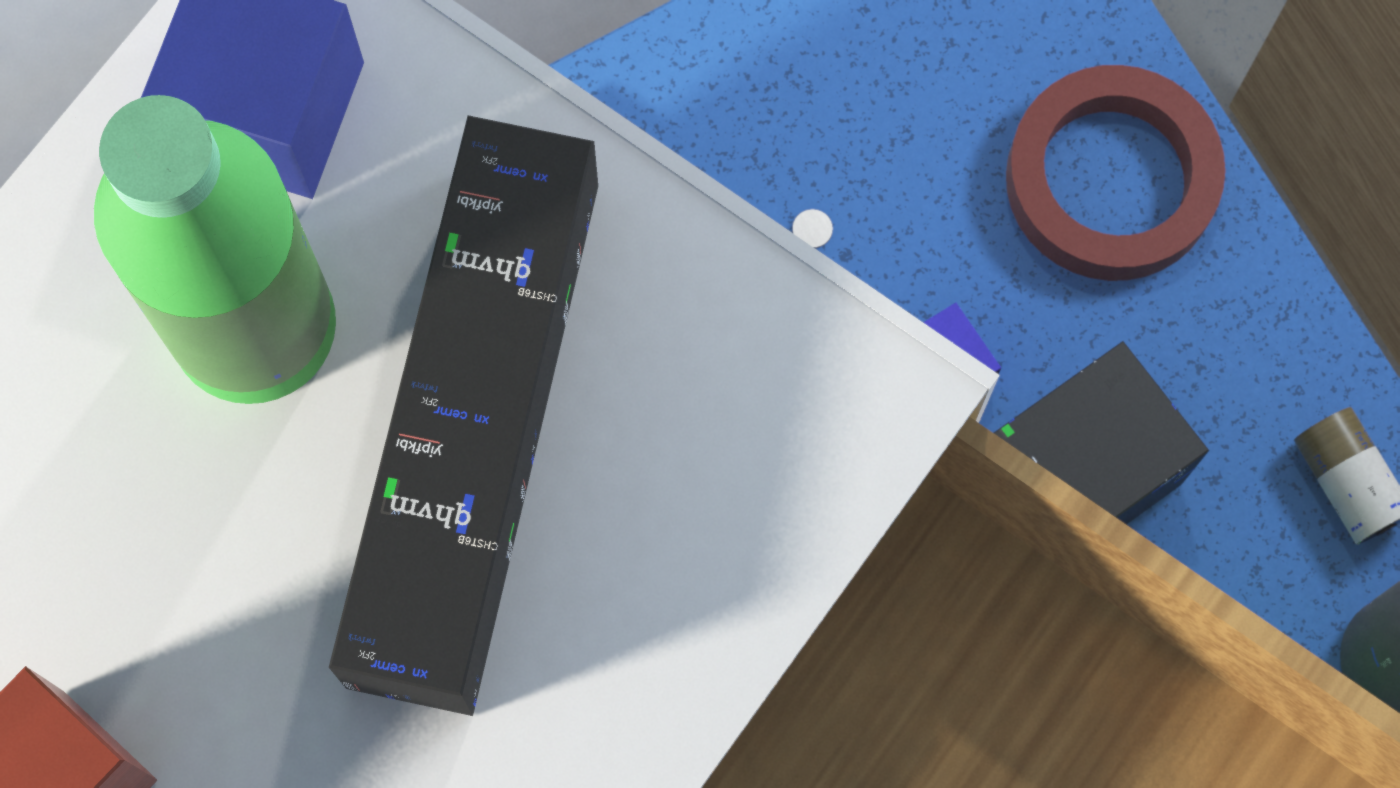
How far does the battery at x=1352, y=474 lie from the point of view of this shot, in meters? 1.32 meters
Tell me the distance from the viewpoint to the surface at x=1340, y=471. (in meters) 1.32 meters
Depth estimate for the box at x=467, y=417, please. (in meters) 0.82 meters
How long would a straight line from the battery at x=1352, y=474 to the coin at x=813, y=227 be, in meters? 0.30 meters
